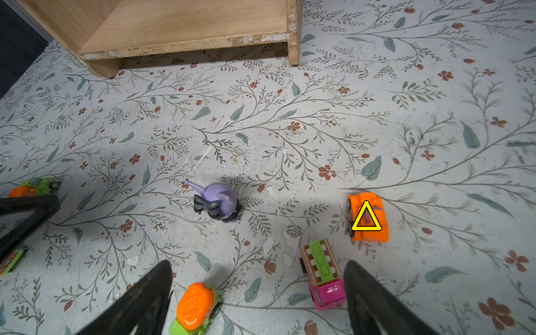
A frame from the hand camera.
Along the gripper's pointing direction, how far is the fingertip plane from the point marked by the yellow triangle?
6.7 cm.
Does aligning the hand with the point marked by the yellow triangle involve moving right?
Yes.
